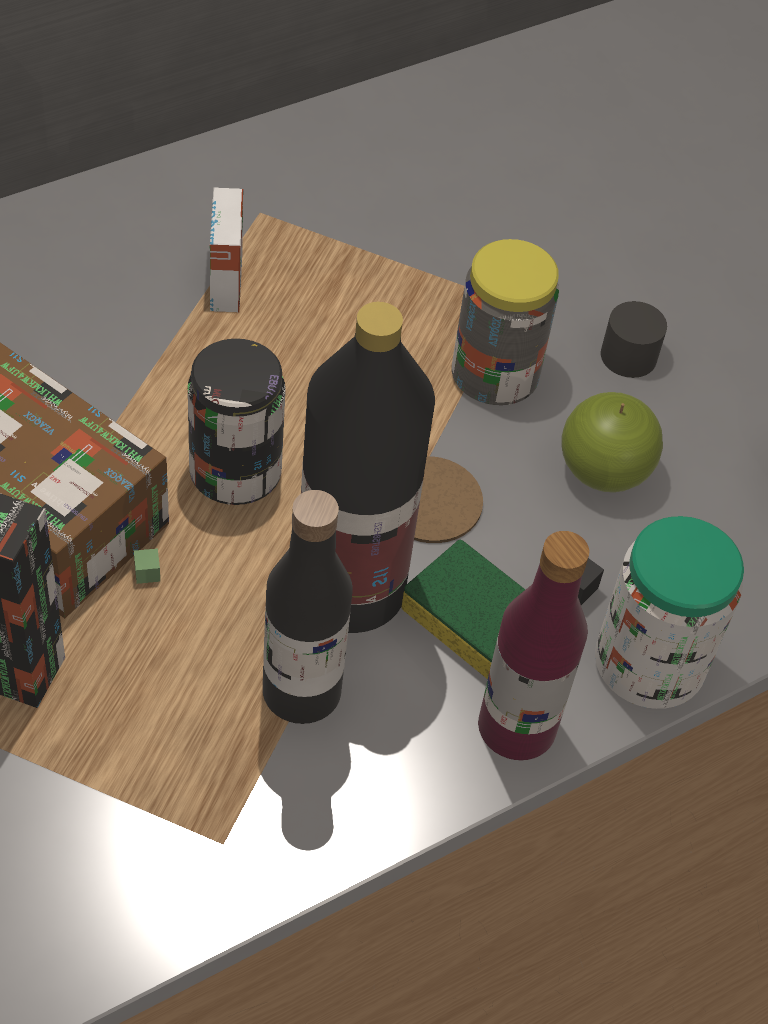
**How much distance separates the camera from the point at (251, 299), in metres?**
1.55 meters.

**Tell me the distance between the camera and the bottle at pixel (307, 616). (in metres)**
1.19 meters.

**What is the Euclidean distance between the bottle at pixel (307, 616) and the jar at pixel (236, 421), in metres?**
0.21 meters.

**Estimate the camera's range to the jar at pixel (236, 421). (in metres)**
1.33 meters.

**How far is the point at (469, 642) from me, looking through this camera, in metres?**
1.32 meters.

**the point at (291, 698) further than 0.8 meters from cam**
Yes.

